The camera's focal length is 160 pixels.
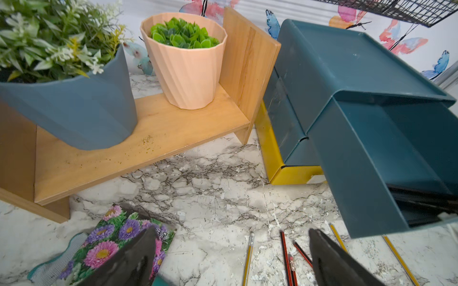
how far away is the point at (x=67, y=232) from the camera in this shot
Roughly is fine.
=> 25 cm
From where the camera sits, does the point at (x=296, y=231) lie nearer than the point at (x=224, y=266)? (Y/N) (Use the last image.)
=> N
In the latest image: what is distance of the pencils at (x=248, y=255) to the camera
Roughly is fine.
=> 26 cm
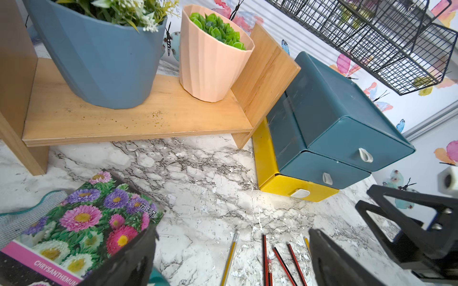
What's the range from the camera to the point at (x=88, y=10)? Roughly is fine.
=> 16 cm
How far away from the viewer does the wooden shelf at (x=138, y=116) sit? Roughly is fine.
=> 25 cm
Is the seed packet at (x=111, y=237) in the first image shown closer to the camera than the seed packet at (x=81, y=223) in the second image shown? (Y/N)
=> N
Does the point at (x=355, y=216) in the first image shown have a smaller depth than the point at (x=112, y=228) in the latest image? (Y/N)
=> Y
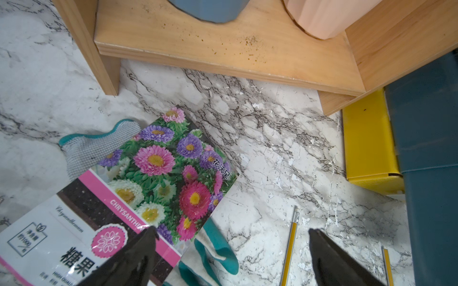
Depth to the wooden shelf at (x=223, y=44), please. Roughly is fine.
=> 17 cm
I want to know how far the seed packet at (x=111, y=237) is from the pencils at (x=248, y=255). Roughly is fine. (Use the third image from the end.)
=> 21 cm
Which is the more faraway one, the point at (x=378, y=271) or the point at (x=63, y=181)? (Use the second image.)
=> the point at (x=378, y=271)
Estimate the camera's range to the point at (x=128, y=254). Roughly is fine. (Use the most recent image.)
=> 8 cm
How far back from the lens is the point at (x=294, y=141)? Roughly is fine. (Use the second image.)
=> 29 cm
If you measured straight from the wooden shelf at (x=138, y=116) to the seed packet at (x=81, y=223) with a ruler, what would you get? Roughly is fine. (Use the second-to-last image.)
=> 15 cm
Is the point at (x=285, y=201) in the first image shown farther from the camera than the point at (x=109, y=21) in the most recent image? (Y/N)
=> Y
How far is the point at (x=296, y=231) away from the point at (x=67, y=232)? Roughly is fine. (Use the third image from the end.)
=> 38 cm
